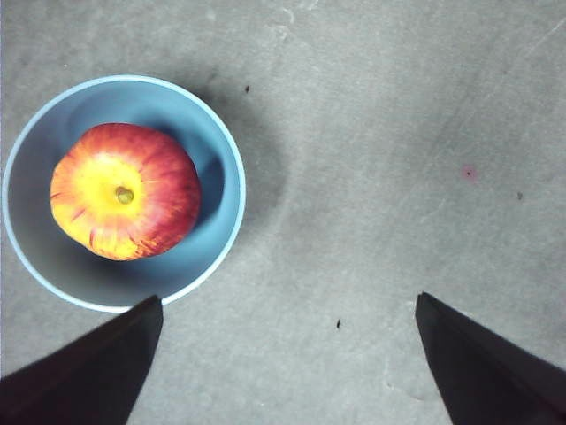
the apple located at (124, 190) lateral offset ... Left by 81 mm
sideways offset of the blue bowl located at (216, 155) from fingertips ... Left by 44 mm
